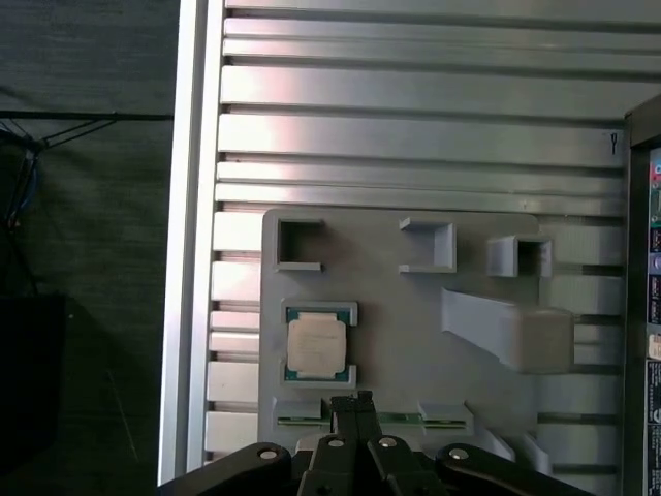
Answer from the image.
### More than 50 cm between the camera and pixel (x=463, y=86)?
no

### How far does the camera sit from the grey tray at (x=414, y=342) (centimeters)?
31.9

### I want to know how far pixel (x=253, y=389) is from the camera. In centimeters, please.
32.5

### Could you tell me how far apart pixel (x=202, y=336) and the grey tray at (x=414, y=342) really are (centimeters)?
16.7

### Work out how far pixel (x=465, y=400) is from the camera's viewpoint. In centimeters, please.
31.8

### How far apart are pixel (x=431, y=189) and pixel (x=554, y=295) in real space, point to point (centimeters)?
13.0

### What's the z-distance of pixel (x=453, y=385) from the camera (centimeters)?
31.8

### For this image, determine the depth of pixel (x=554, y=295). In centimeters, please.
32.6

